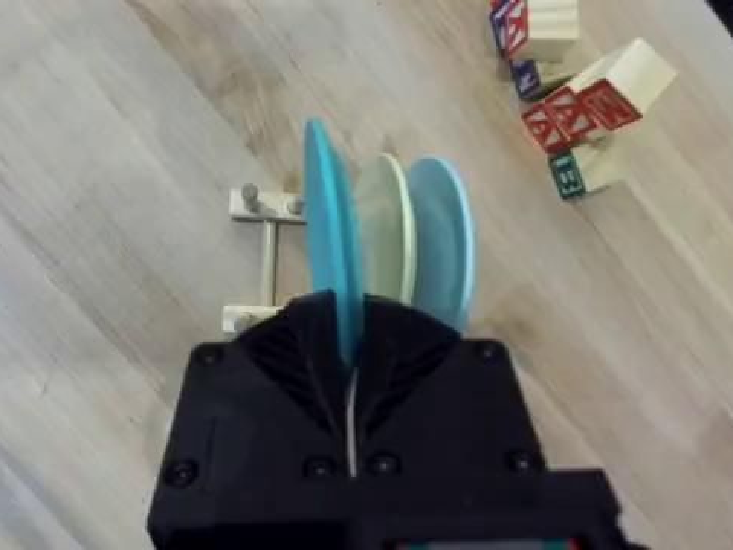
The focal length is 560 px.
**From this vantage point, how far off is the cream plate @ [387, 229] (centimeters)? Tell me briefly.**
About 25.9 cm.

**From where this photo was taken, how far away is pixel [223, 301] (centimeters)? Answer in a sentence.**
That's 33.5 cm.

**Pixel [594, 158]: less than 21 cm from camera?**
no

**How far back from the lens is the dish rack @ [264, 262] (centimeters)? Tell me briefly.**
Close to 33.3 cm.

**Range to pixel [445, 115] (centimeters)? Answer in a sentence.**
It's about 36.2 cm away.

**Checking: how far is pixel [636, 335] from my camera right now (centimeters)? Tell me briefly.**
About 38.4 cm from the camera.

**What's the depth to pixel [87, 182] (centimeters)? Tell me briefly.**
Maybe 32.3 cm.

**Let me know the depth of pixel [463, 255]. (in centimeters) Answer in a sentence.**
Pixel [463, 255] sits about 24.0 cm away.

